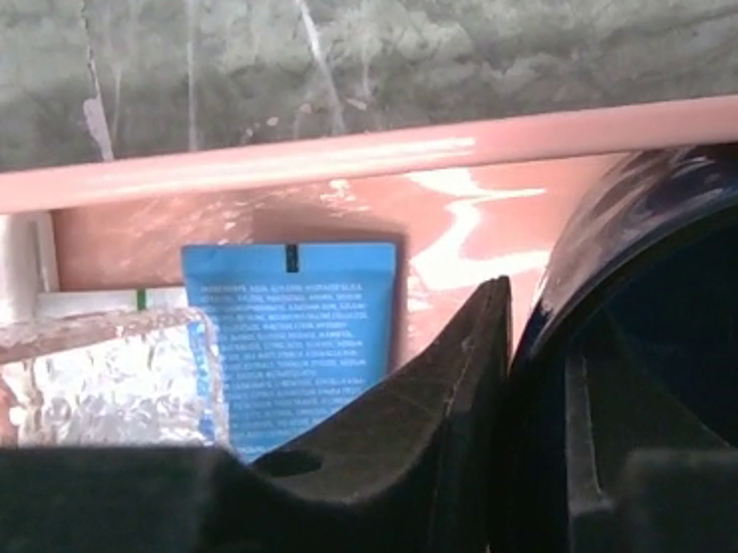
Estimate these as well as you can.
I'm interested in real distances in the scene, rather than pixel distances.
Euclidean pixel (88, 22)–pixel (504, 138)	14 centimeters
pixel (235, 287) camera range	20 centimeters
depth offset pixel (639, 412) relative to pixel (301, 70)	-12 centimeters
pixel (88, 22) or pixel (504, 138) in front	Pixel (504, 138)
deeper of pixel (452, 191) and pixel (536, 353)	Pixel (452, 191)
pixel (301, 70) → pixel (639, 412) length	14 centimeters
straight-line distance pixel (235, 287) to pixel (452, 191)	5 centimeters
